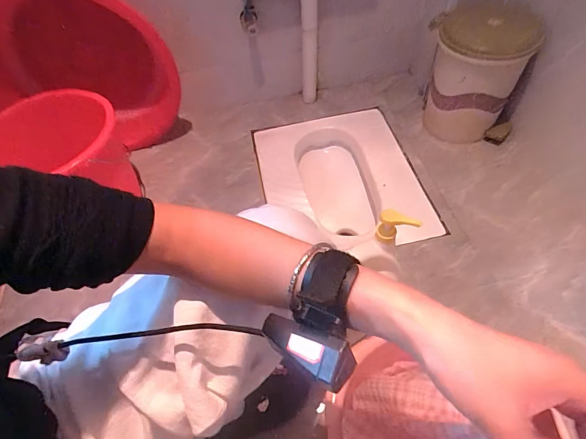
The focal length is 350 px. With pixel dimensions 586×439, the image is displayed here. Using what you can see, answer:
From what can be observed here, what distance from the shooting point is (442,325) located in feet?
0.712

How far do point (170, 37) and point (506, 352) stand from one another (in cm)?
122.8

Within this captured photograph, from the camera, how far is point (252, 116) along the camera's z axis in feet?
3.953

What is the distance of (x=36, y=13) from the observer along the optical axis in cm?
92.5

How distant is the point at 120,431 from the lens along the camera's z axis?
15.12 inches

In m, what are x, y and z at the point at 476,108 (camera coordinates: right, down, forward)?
(0.507, -0.307, 0.966)

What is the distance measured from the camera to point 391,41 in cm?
116.2

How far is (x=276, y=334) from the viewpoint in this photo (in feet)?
0.853

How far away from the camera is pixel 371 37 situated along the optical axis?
1.157 metres

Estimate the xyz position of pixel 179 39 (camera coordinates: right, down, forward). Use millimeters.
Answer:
(-360, -570, 1107)

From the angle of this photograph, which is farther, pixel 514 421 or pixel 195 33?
pixel 195 33

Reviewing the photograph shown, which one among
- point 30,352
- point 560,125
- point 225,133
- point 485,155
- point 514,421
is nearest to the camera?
point 514,421

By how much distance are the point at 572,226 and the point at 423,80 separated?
65.4 cm

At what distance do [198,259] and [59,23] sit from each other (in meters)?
1.020

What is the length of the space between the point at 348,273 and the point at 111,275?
0.187 m

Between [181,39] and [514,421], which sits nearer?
[514,421]

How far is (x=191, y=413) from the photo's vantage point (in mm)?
352

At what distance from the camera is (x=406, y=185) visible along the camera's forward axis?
1.006m

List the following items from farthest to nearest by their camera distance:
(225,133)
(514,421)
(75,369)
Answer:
(225,133)
(75,369)
(514,421)

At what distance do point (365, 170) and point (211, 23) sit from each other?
639mm

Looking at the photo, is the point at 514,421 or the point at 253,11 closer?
the point at 514,421

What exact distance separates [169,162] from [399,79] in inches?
33.25

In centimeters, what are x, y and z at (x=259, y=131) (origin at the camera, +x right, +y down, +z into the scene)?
(-11.3, -29.4, 117.0)
